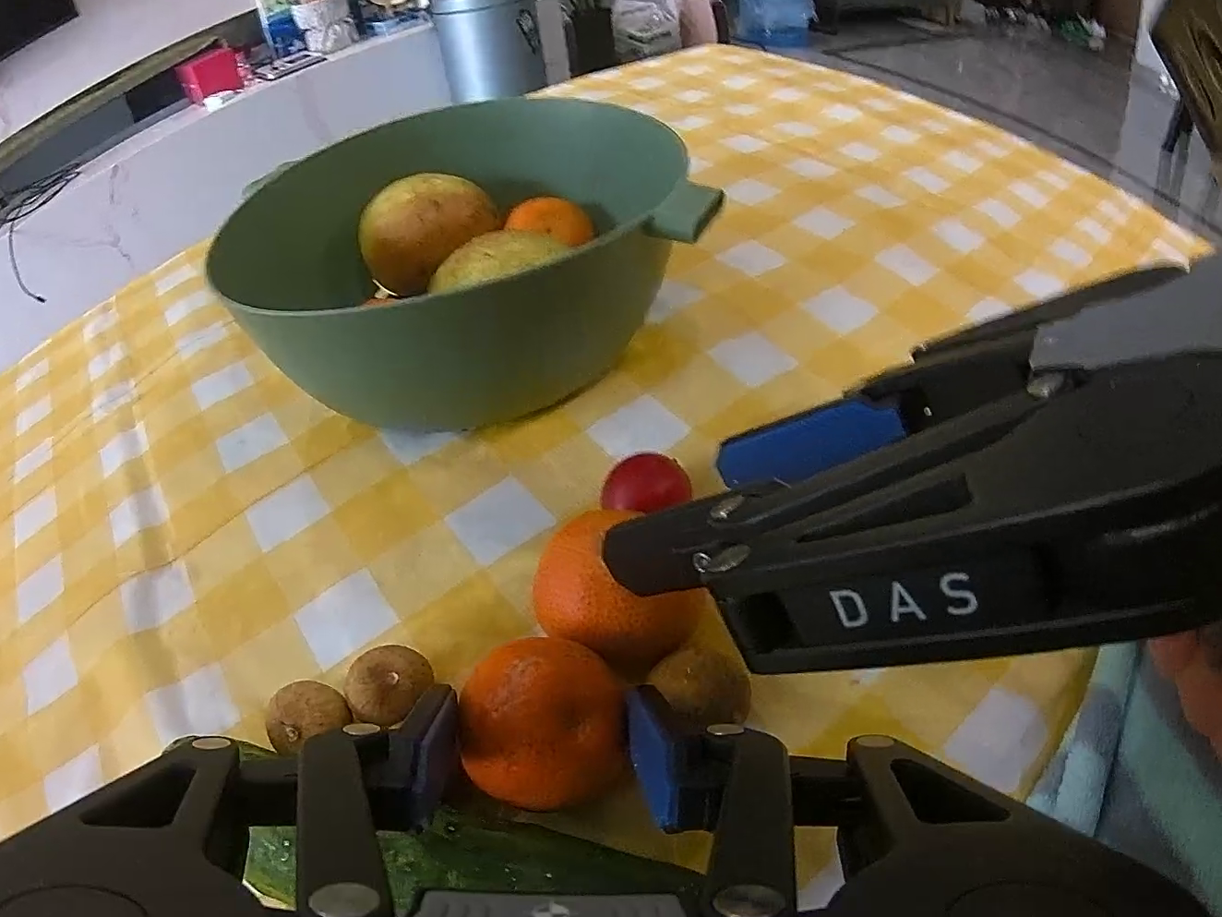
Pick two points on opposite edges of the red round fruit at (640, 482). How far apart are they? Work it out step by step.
Physical size ≈ 2.8 cm
Opposite edges: (604, 482), (690, 482)
Size in the image = 690 - 604 = 86 px
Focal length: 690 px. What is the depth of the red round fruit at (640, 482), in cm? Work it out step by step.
Distance from the camera = focal length × physical size / size in the image = 690 × 2.8 / 86 = 22.5 cm
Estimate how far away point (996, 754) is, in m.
0.163
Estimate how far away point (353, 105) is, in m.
1.418
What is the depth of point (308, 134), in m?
1.400
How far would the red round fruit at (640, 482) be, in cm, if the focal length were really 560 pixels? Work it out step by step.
Distance from the camera = focal length × physical size / size in the image = 560 × 2.8 / 86 = 18.2 cm
